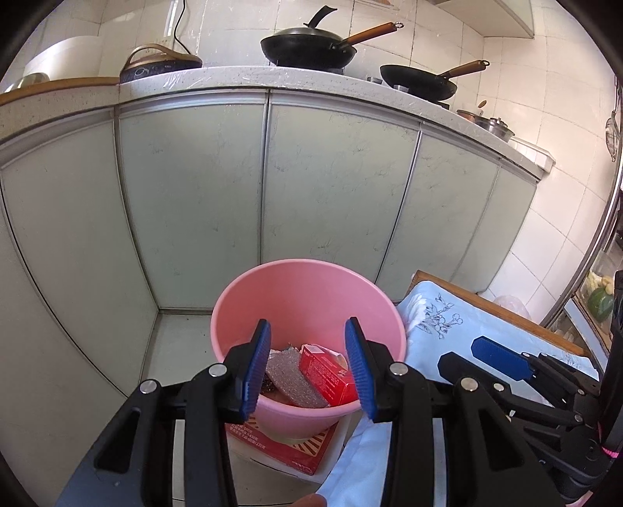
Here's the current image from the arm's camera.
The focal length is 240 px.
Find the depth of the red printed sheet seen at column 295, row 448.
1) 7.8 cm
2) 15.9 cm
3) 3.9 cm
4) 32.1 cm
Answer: 4
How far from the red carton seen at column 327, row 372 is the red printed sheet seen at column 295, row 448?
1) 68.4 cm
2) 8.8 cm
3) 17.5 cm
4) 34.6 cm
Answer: 3
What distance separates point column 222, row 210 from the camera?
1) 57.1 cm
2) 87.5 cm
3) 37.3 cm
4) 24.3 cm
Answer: 1
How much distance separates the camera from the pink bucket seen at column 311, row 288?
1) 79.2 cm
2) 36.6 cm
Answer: 2
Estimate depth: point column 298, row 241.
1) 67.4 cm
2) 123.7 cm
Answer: 1
